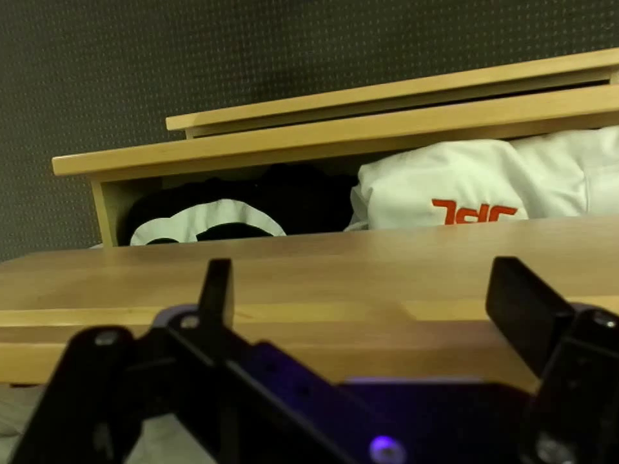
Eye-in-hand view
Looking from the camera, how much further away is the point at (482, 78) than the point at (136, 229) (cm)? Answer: About 11.7 cm
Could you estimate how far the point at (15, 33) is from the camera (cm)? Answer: About 150.4 cm
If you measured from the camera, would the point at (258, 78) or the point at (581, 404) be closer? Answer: The point at (581, 404)
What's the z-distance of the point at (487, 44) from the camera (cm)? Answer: About 126.6 cm
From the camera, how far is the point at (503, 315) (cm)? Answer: About 15.6 cm
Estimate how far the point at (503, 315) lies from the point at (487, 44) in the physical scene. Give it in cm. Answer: About 128.7 cm
